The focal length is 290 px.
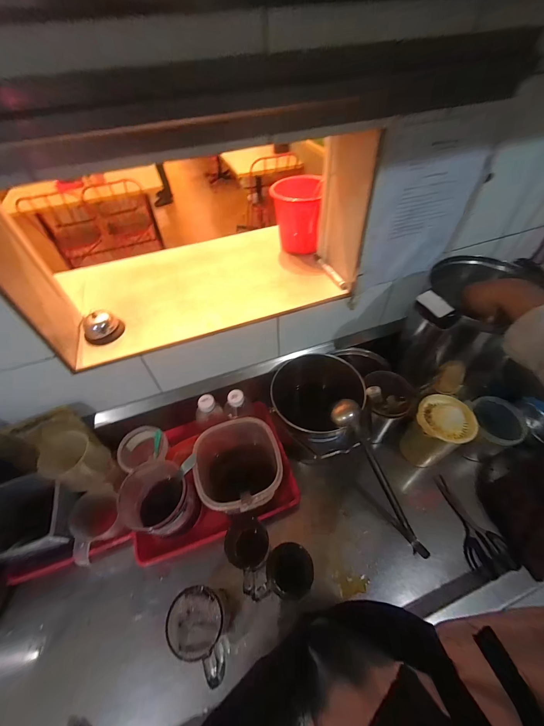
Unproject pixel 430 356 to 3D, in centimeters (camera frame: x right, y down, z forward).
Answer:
(34.9, -1.5, 63.5)

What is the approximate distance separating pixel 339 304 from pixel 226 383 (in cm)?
32.9

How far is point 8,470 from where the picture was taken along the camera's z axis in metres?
0.57

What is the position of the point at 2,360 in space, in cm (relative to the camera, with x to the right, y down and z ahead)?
(-50.1, -0.5, 53.5)

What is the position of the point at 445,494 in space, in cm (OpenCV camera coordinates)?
(40.8, 30.9, 67.7)

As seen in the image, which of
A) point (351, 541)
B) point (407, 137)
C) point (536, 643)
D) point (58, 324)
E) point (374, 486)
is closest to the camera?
point (536, 643)

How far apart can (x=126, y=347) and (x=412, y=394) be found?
0.64 meters

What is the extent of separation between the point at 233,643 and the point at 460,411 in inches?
24.88

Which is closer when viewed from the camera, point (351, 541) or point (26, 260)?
point (26, 260)

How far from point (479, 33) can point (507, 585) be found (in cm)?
90.7

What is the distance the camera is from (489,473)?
686 mm

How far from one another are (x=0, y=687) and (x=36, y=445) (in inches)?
17.10

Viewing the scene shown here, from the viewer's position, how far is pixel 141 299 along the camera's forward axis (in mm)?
676

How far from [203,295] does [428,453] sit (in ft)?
2.19

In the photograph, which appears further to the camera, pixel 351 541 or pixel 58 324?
pixel 351 541

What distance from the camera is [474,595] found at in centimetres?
56.6

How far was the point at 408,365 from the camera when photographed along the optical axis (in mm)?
706

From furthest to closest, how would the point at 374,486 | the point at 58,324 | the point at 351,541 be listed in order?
the point at 374,486
the point at 351,541
the point at 58,324

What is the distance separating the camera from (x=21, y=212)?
80.00 inches

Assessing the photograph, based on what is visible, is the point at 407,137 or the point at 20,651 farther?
the point at 20,651

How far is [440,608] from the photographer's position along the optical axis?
0.56m

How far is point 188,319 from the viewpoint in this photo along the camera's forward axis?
66.4 cm

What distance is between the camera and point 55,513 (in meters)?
0.54
